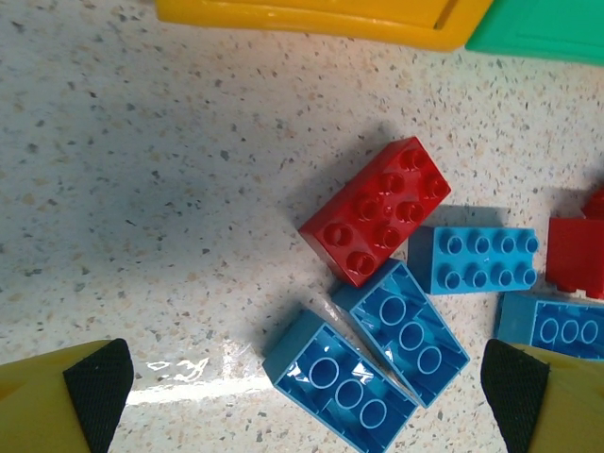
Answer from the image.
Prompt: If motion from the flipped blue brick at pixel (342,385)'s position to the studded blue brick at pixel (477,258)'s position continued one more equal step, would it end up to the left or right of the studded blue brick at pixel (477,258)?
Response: right

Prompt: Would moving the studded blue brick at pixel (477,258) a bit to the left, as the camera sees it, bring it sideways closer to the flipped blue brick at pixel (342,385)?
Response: yes

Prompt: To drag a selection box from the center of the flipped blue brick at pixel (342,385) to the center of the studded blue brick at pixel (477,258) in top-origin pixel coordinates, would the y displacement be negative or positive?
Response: negative

